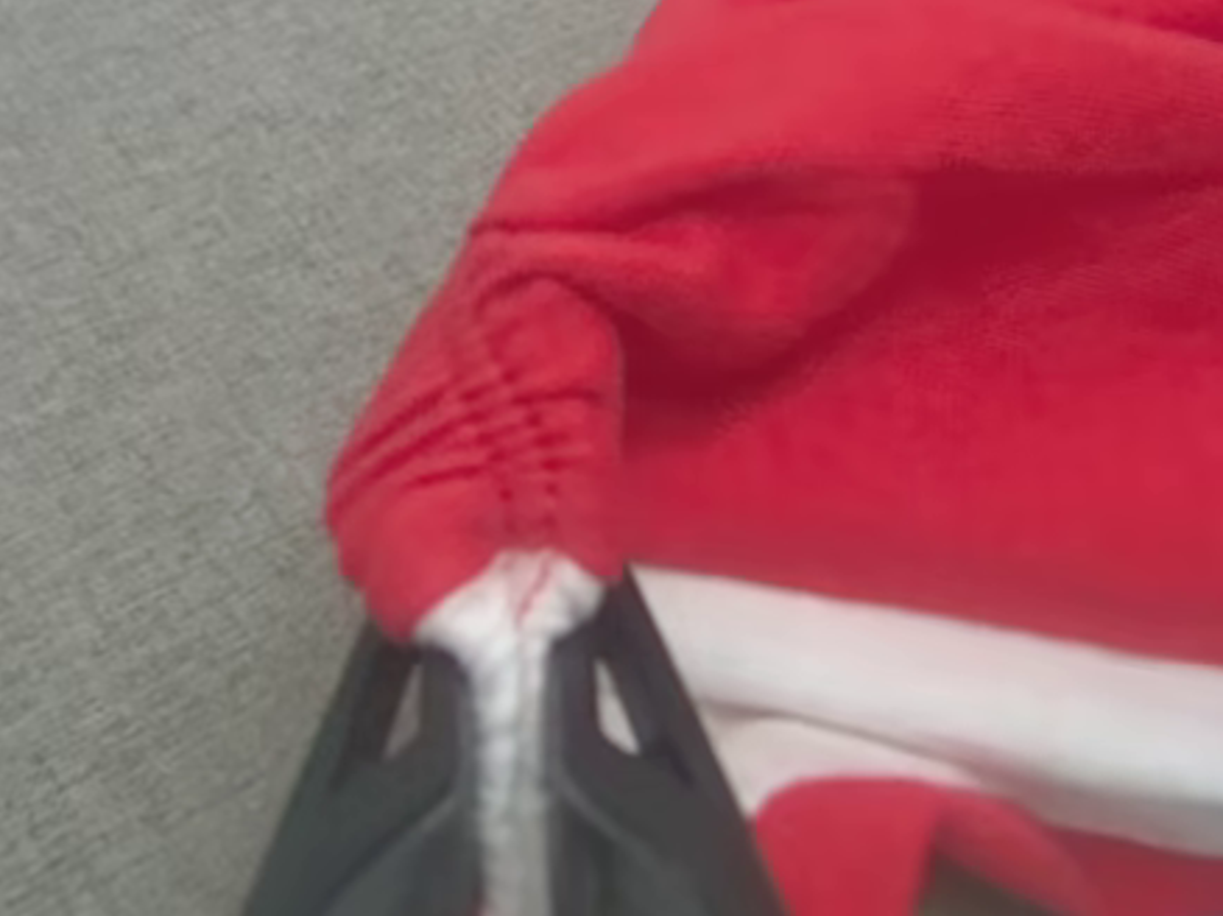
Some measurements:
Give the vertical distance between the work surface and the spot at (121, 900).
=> 0 mm
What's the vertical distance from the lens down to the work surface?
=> 127 mm
